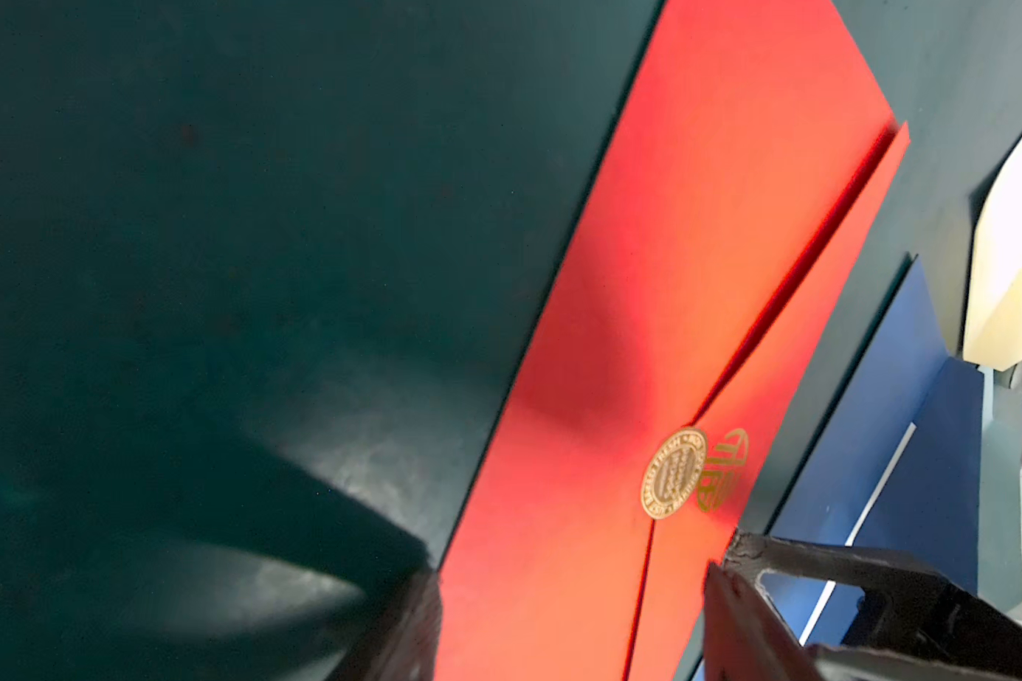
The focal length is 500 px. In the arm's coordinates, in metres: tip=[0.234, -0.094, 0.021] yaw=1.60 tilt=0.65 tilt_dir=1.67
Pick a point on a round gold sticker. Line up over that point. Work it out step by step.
Round gold sticker: pixel (674, 471)
Spot straight below the gripper: (536, 545)
Error right in the picture ≈ 0.042 m
Error up in the picture ≈ -0.002 m
Picture right, in the arm's axes = (cos(yaw), sin(yaw)) = (cos(1.60), sin(1.60)) = (-0.029, 1.000)
Picture up, in the arm's axes = (-sin(yaw), cos(yaw)) = (-1.000, -0.029)
Move = error right × picture right + error up × picture up = 0.042 × (-0.029, 1.000) + (-0.002) × (-1.000, -0.029) = (0.001, 0.042) m
Goal = tip + move = (0.234, -0.094) + (0.001, 0.042) = (0.235, -0.052) m
Length of the move = √(0.001² + 0.042²) = 0.042 m
Lined up before moving (within 0.02 m)? 0.042 ≥ 0.02, so no
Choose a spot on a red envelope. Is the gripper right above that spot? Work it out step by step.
Red envelope: pixel (757, 144)
Spot straight below the gripper: (536, 545)
Error right in the picture ≈ 0.065 m
Error up in the picture ≈ 0.071 m
Picture right, in the arm's axes = (cos(yaw), sin(yaw)) = (cos(1.60), sin(1.60)) = (-0.029, 1.000)
Picture up, in the arm's axes = (-sin(yaw), cos(yaw)) = (-1.000, -0.029)
Move = error right × picture right + error up × picture up = 0.065 × (-0.029, 1.000) + 0.071 × (-1.000, -0.029) = (-0.073, 0.063) m
Goal = tip + move = (0.234, -0.094) + (-0.073, 0.063) = (0.161, -0.031) m
Length of the move = √((-0.073)² + 0.063²) = 0.096 m
Lined up (within 0.02 m)? 0.096 ≥ 0.02, so no
